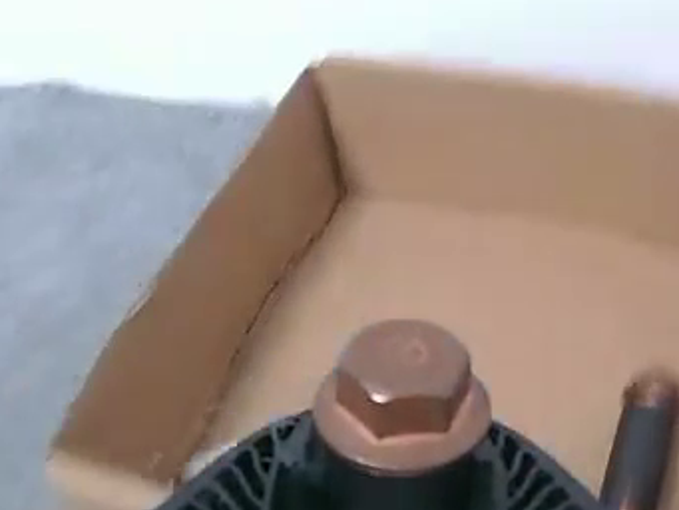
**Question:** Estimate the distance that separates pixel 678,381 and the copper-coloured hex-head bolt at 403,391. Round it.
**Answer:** Roughly 23 cm.

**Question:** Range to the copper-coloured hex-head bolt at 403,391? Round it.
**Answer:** It's roughly 11 cm from the lens.

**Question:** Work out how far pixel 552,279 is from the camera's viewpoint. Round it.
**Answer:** The camera is 34 cm from pixel 552,279.

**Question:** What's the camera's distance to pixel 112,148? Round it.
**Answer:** Looks like 45 cm.

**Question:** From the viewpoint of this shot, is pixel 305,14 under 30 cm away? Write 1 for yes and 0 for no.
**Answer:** 0

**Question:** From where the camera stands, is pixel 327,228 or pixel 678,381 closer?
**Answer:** Going with pixel 678,381.

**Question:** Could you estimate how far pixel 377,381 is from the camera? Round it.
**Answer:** 11 cm from the camera.

